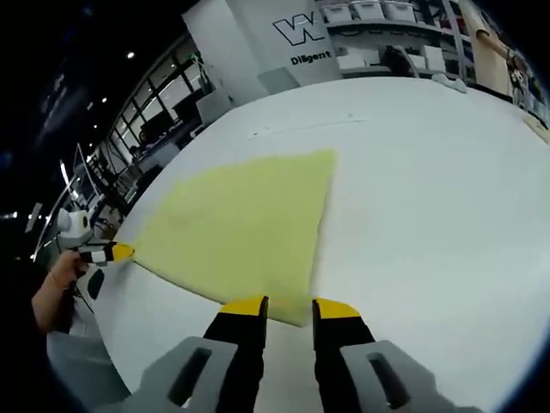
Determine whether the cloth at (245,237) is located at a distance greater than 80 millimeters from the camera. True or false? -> true
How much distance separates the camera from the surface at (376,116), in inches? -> I'd estimate 11.6 inches.
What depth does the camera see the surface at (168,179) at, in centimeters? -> Around 48.4 centimeters.
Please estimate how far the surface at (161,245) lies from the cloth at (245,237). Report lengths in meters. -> Looks like 0.170 meters.
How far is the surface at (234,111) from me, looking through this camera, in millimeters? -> Around 870 millimeters.
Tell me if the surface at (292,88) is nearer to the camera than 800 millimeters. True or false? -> false
